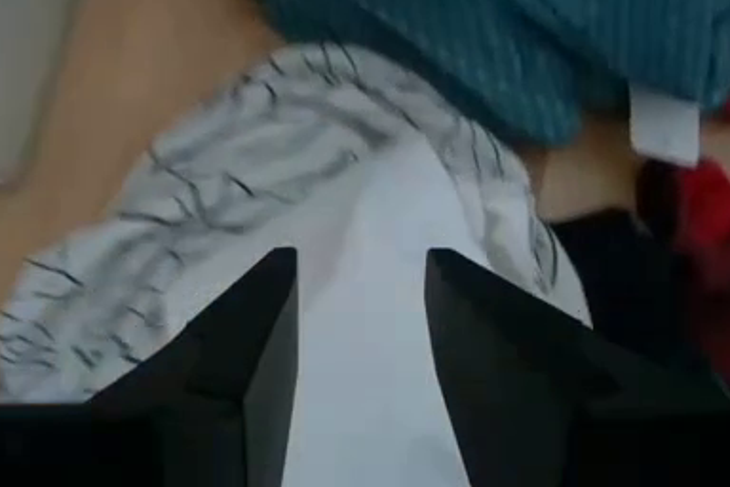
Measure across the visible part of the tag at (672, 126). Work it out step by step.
Actual span ≈ 3.3 cm
Endpoints: (630, 126), (698, 126)
Apparent span = 698 - 630 = 68 px
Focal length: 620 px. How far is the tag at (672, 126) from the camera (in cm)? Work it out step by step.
Distance = focal length · actual span / apparent span = 620 · 3.3 / 68 = 30.1 cm
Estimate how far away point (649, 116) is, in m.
0.290
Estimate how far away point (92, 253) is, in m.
0.224
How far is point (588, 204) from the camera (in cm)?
30.1
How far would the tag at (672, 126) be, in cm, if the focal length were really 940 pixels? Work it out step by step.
Distance = focal length · actual span / apparent span = 940 · 3.3 / 68 = 45.6 cm
